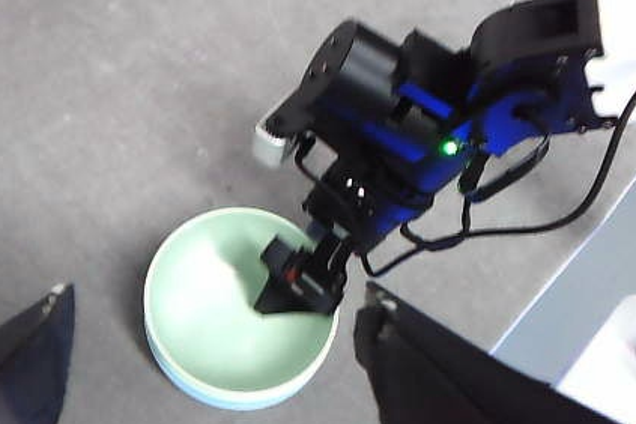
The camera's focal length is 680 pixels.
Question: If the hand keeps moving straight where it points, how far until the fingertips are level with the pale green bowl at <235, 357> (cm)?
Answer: 32.4 centimeters

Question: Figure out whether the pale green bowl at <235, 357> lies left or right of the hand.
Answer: Right

